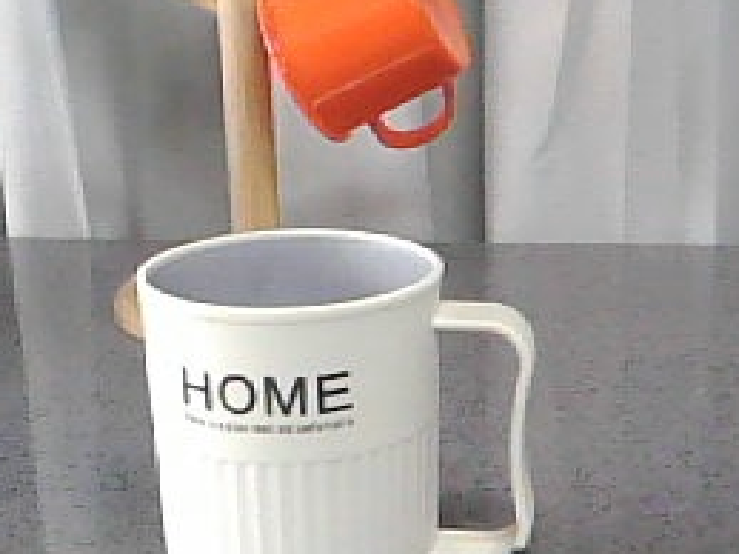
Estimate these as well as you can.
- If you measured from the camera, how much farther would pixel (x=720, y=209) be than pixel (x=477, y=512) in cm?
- Around 29.7 cm
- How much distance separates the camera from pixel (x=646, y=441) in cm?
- Around 50.5 cm
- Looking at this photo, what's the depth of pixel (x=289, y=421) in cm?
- Around 35.6 cm
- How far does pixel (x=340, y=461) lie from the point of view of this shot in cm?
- Around 36.2 cm
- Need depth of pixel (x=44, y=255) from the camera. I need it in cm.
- Around 76.9 cm
